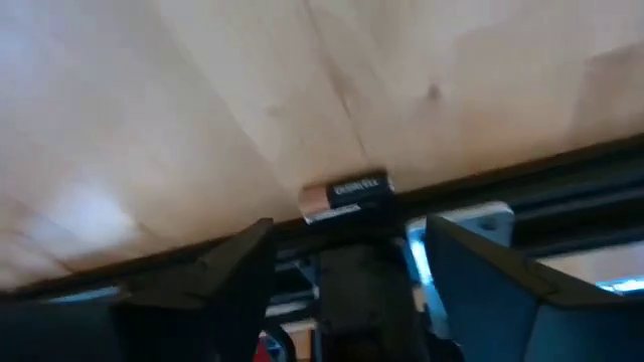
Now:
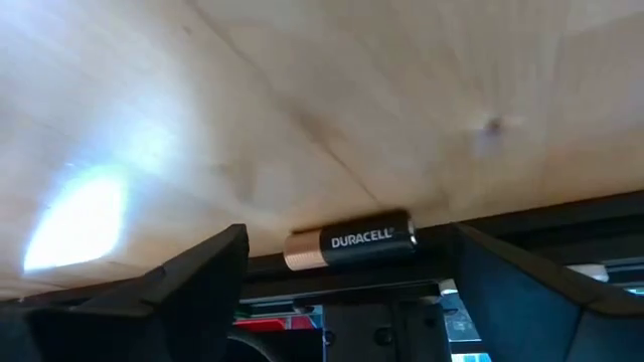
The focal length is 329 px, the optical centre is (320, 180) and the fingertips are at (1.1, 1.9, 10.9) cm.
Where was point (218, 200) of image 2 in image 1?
[263, 146]
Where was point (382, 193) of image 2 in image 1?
[372, 150]
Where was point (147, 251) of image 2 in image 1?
[179, 212]
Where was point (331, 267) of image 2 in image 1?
[334, 220]
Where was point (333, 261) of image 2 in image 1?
[335, 215]
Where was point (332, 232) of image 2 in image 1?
[335, 186]
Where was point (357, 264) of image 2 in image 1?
[351, 217]
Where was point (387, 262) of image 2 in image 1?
[371, 215]
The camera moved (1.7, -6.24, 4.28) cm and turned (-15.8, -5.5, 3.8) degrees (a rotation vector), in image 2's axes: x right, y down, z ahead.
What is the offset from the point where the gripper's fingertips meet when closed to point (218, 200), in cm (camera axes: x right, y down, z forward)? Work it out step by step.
In image 1: (263, 146)
Lens distortion: small
Without the rotation = (263, 146) rotated by (15.8, 5.5, -3.8) degrees = (287, 53)
Disparity in y = 53 - 200 = -147 px
Pixels from centre = 53 - 180 = -127 px
Depth = (focal length × move down - pixels from centre × move ahead) / disparity = (329 × (-6.24) - (-127) × 4.28) / (-147) = (-2052.96 - (-543.56)) / (-147) = -1509.4 / (-147) = 10.3 cm
Right of the camera = (x - centre x) × depth / focal length = (218 - 320) × 10.3 / 329 = -3.2 cm
Down from the camera = (y - centre y) × depth / focal length = (200 - 180) × 10.3 / 329 = 0.6 cm
From the fingertips = (right, down, depth) - fingertips = (-3.2, 0.6, 10.3) - (1.1, 1.9, 10.9) = (-4.3, -1.3, -0.6) cm
Between the fingers? maybe
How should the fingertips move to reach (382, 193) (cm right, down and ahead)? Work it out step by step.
In image 1: (372, 150)
Lens distortion: small
Without the rotation = (372, 150) rotated by (15.8, 5.5, -3.8) degrees = (404, 47)
Disparity in y = 47 - 193 = -146 px
Pixels from centre = 47 - 180 = -133 px
Depth = (focal length × move down - pixels from centre × move ahead) / disparity = (329 × (-6.24) - (-133) × 4.28) / (-146) = (-2052.96 - (-569.24)) / (-146) = -1483.72 / (-146) = 10.2 cm
Right of the camera = (x - centre x) × depth / focal length = (382 - 320) × 10.2 / 329 = 1.9 cm
Down from the camera = (y - centre y) × depth / focal length = (193 - 180) × 10.2 / 329 = 0.4 cm
From the fingertips = (right, down, depth) - fingertips = (1.9, 0.4, 10.2) - (1.1, 1.9, 10.9) = (0.8, -1.5, -0.7) cm
Between the fingers? maybe
